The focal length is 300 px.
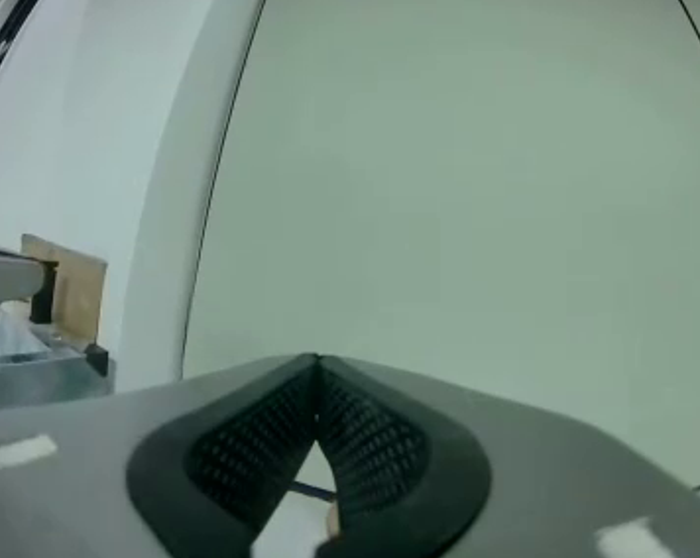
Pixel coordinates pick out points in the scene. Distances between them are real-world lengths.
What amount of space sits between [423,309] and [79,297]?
87.9cm

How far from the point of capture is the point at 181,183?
70.0 cm

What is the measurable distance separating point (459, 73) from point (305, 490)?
50.08 inches

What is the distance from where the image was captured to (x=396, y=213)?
2.301 ft

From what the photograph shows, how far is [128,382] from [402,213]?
803 mm

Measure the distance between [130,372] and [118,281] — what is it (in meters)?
0.23

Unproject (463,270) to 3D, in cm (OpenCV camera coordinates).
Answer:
(26.0, -1.5, 67.5)

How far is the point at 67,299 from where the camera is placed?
62.5 centimetres

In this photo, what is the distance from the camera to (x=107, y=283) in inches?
23.82

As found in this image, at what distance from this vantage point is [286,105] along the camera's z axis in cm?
75.9

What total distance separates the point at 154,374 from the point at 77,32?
1644 millimetres

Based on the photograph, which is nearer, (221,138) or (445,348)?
(445,348)

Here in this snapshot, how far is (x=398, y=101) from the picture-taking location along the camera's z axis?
70.0cm

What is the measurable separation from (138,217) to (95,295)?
0.24m

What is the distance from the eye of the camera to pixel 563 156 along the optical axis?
2.052ft

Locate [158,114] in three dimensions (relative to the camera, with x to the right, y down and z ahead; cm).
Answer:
(-50.3, -41.4, 60.0)

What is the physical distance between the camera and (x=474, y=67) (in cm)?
66.0

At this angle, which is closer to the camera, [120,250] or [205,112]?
[120,250]

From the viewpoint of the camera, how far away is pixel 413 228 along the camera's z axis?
0.69 metres

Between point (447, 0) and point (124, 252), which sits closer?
point (124, 252)

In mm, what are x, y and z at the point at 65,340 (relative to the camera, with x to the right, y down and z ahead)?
(-650, 182, 528)
